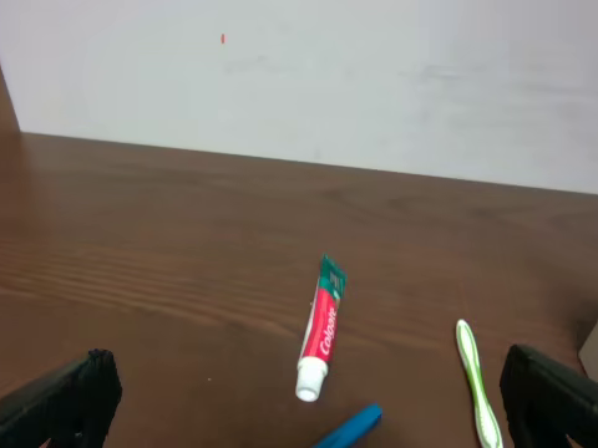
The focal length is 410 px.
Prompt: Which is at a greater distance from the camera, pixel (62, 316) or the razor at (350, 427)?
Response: pixel (62, 316)

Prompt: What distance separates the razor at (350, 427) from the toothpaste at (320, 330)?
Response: 7.5 centimeters

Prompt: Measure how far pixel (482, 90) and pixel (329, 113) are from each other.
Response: 20.6 centimeters

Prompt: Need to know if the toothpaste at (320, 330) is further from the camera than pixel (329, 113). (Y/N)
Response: N

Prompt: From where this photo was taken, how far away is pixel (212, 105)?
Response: 59.9 centimeters

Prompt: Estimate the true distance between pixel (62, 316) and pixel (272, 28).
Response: 42.1 centimeters

